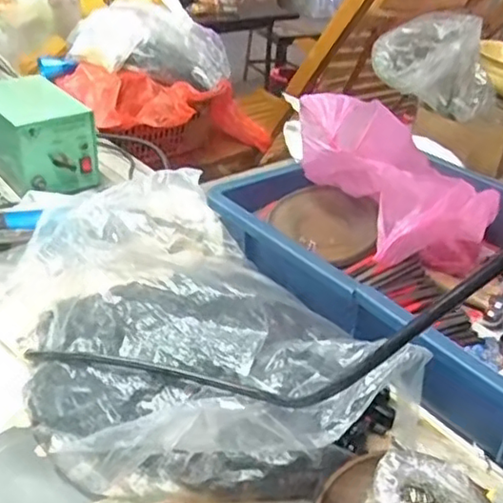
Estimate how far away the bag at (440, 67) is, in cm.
91.6
